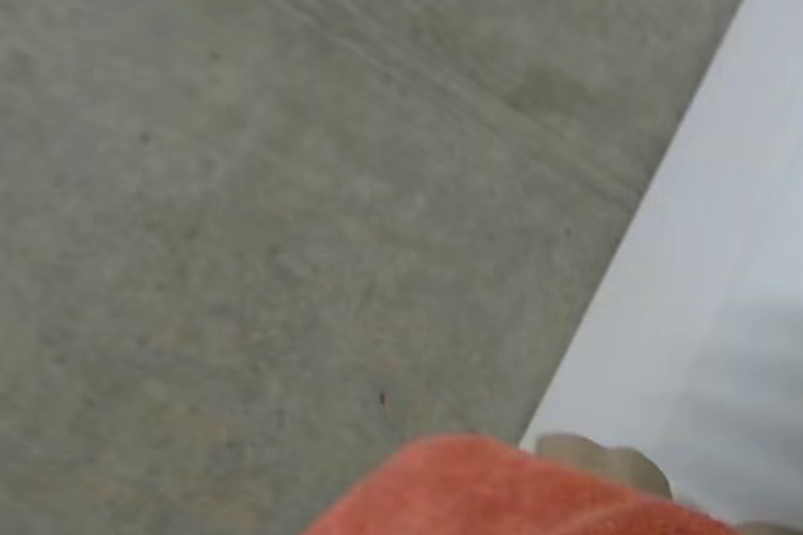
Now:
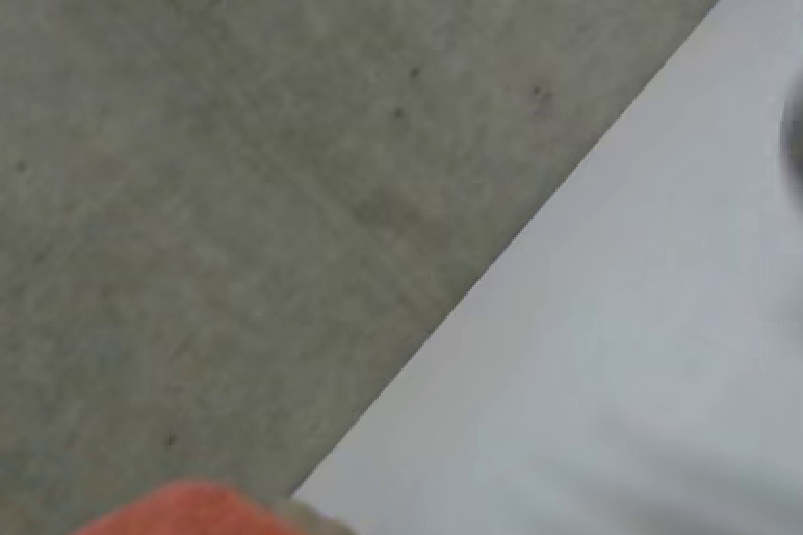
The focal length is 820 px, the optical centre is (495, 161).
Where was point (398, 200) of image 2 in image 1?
[556, 78]
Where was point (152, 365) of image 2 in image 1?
[342, 320]
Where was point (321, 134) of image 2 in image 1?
[452, 24]
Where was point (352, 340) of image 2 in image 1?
[547, 245]
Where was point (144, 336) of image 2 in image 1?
[324, 291]
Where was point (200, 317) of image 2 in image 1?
[378, 257]
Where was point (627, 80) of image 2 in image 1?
out of view
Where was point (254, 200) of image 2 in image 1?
[400, 116]
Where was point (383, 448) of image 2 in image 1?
[622, 353]
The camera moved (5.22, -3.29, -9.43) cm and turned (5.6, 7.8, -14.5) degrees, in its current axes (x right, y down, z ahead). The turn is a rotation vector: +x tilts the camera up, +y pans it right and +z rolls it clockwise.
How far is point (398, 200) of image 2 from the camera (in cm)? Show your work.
In image 1: (556, 78)
Lens distortion: small
Without the rotation = (556, 78) rotated by (-5.6, -7.8, 14.5) degrees = (454, 162)
Parallax in x = 454 − 398 = 56 px
Pixels from centre = 454 − 495 = -41 px
Depth = (focal length × move right − pixels from centre × move ahead) / parallax = (820 × 5.22 − (-41) × (-9.43)) / 56 = (4280.4 − 386.63) / 56 = 3893.77 / 56 = 69.5 cm
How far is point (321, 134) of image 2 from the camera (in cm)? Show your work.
In image 1: (452, 24)
Lens distortion: small
Without the rotation = (452, 24) rotated by (-5.6, -7.8, 14.5) degrees = (367, 83)
Parallax in y = 83 − 134 = -51 px
Pixels from centre = 83 − 161 = -78 px
Depth = (focal length × move down − pixels from centre × move ahead) / parallax = (820 × (-3.29) − (-78) × (-9.43)) / (-51) = (-2697.8 − 735.54) / (-51) = -3433.34 / (-51) = 67.3 cm
